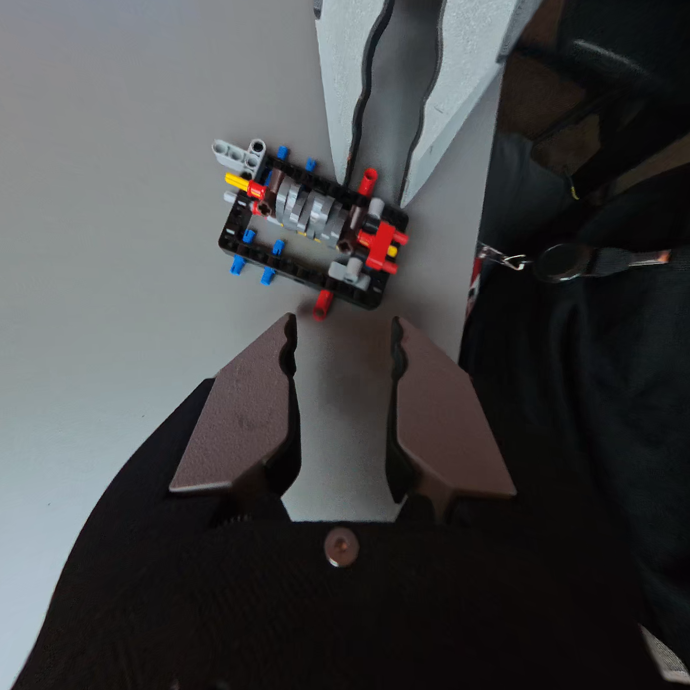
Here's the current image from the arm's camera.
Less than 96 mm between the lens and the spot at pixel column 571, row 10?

No.

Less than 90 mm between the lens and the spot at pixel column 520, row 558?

Yes.

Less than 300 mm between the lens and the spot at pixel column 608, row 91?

No.

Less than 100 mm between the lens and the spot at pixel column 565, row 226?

No.

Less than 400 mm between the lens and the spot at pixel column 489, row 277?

Yes.

